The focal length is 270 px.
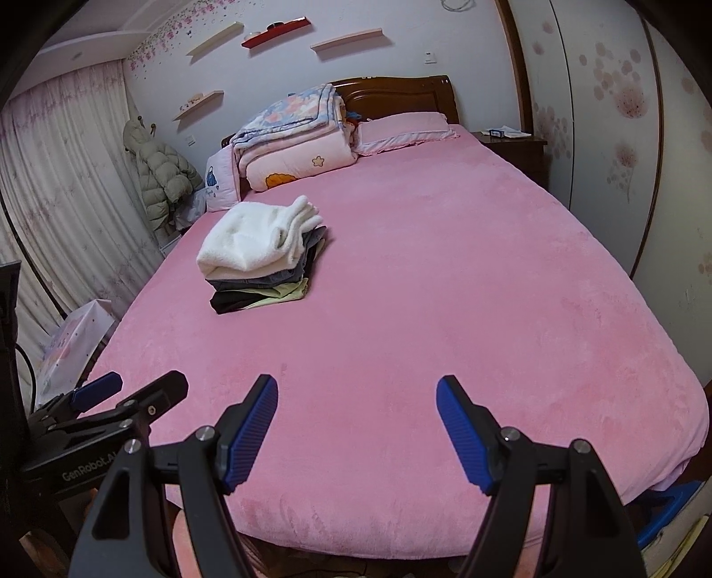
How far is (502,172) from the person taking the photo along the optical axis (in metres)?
0.808

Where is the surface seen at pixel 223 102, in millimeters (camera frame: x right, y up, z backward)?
(-1034, 1577, -1472)

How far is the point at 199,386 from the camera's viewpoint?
1.522 ft

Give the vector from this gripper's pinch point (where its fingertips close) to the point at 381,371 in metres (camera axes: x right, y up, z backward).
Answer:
(0.032, -0.054, -0.248)

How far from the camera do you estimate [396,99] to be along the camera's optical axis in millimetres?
1370

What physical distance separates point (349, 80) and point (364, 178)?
977 millimetres

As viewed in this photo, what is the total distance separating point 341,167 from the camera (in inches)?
50.37

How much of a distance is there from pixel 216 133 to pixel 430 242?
6.836ft

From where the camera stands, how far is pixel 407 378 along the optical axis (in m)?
0.357

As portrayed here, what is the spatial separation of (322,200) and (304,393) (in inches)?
31.19

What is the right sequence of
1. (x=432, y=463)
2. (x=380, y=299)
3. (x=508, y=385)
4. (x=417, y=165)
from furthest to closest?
1. (x=417, y=165)
2. (x=380, y=299)
3. (x=508, y=385)
4. (x=432, y=463)

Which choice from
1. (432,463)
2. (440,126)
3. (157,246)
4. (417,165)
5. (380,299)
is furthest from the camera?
(157,246)

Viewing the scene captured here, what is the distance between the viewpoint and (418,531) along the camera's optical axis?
21.0 cm

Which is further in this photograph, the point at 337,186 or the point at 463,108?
the point at 463,108

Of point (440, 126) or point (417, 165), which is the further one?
point (440, 126)

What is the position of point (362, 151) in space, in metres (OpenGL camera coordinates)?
(0.031, 0.872, -1.360)

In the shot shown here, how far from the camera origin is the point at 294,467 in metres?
0.298

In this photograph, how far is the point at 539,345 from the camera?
0.322 meters

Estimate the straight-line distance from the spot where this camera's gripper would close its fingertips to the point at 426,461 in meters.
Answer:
0.213

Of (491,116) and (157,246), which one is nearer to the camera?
(491,116)

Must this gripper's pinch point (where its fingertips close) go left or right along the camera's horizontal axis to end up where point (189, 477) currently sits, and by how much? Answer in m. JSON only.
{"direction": "left", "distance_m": 0.049}

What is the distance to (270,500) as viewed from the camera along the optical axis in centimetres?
27.2

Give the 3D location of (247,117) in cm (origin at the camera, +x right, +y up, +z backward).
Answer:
(-82.8, 143.4, -157.4)

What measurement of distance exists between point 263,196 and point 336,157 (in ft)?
1.405

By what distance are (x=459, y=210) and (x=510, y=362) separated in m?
0.487

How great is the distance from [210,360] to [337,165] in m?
1.143

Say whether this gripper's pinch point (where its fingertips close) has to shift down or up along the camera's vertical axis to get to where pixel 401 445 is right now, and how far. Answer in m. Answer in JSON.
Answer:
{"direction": "down", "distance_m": 0.128}
